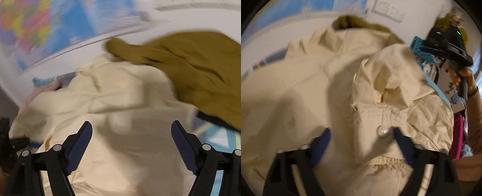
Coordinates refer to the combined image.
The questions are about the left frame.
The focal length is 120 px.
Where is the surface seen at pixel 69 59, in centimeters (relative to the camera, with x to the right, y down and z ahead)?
(-19.7, -14.4, 43.5)

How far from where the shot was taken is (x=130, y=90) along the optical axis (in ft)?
0.947

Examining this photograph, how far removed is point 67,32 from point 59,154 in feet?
1.226

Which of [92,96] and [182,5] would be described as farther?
[92,96]

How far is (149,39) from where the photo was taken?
0.289 meters

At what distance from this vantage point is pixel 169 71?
0.256m

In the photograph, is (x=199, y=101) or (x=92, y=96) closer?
(x=199, y=101)

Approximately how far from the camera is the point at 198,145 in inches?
2.78

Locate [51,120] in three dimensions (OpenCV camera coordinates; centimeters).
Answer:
(-24.2, 7.8, 38.1)

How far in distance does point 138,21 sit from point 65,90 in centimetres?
35.4

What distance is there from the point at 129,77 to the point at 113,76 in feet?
0.186

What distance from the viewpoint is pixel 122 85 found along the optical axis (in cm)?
30.3

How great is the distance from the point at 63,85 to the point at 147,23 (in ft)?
1.510

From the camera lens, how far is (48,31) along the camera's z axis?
0.331 meters

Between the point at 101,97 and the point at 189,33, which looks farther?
the point at 101,97

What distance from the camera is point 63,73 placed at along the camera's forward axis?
1.718 ft

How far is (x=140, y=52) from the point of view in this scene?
0.274 m

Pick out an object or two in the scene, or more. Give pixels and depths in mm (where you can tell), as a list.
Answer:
- olive garment [210,73]: 210 mm
- coloured map [50,11]: 260 mm
- pink garment [36,93]
- jacket [120,161]
